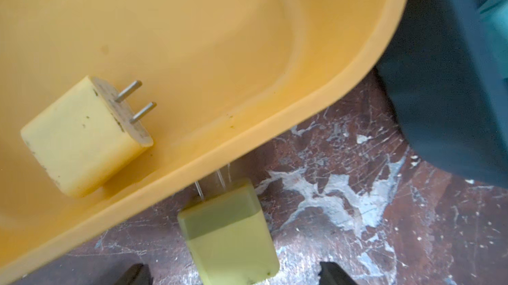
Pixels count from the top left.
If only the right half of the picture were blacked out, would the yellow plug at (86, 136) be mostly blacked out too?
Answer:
No.
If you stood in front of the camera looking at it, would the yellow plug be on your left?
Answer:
No.
